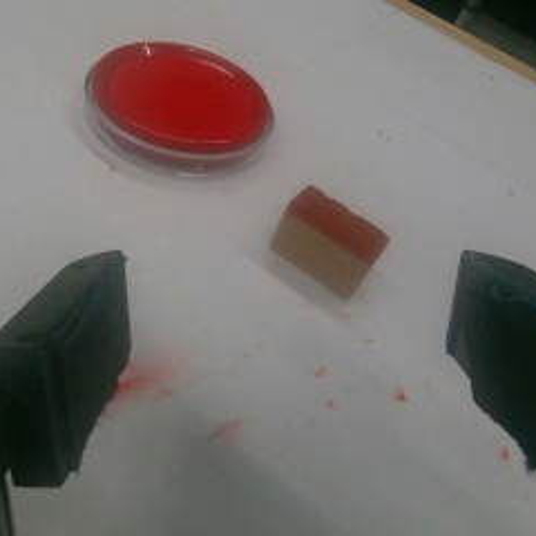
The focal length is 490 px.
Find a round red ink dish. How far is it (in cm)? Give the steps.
Location: (182, 119)
Endpoints: (88, 108), (271, 108)
Size in the image = 271 - 88 = 183 px
Real size ≈ 7.8 cm
Depth = focal length × real size / size in the image = 490 × 7.8 / 183 = 20.9 cm
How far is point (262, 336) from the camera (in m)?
0.158
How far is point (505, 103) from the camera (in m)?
0.324
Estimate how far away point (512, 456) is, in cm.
15.5
